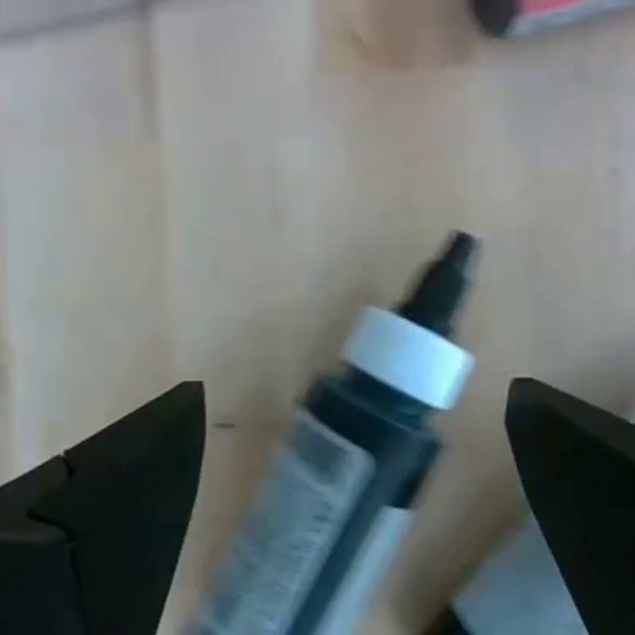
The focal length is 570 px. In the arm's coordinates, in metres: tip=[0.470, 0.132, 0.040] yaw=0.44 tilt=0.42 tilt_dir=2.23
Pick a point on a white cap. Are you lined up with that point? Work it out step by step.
White cap: pixel (408, 358)
Spot straight below the gripper: (372, 403)
Error right in the picture: about 0.008 m
Error up in the picture: about 0.010 m
Picture right, in the arm's axes = (cos(yaw), sin(yaw)) = (cos(0.44), sin(0.44)) = (0.905, 0.426)
Picture up, in the arm's axes = (-sin(yaw), cos(yaw)) = (-0.426, 0.905)
Move = error right * picture right + error up * picture up = 0.008 * (0.905, 0.426) + 0.010 * (-0.426, 0.905) = (0.003, 0.012) m
Target = tip + move = (0.470, 0.132) + (0.003, 0.012) = (0.473, 0.144) m
Length of the move = sqrt(0.003^2 + 0.012^2) = 0.012 m
Lined up (within 0.02 m)? 0.012 < 0.02, so yes
